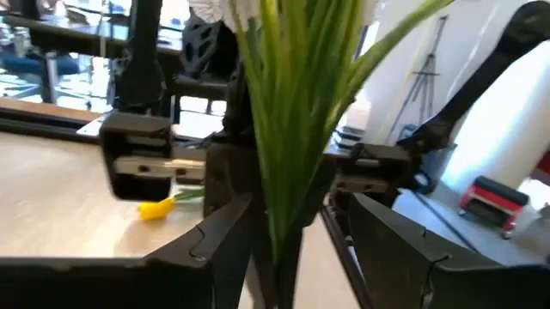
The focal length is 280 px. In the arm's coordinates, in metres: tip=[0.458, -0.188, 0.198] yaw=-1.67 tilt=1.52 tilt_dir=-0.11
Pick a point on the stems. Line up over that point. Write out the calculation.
Stems: pixel (284, 172)
Where the gripper would land: (287, 254)
Error right in the picture: about -0.008 m
Error up in the picture: about 0.013 m
Picture right, in the arm's axes = (cos(yaw), sin(yaw)) = (cos(-1.67), sin(-1.67)) = (-0.099, -0.995)
Picture up, in the arm's axes = (-sin(yaw), cos(yaw)) = (0.995, -0.099)
Move = error right * picture right + error up * picture up = -0.008 * (-0.099, -0.995) + 0.013 * (0.995, -0.099) = (0.014, 0.007) m
Goal = tip + move = (0.458, -0.188) + (0.014, 0.007) = (0.472, -0.181) m
Length of the move = sqrt(0.014^2 + 0.007^2) = 0.016 m
Already lined up (within 0.02 m)? 0.016 < 0.02, so yes
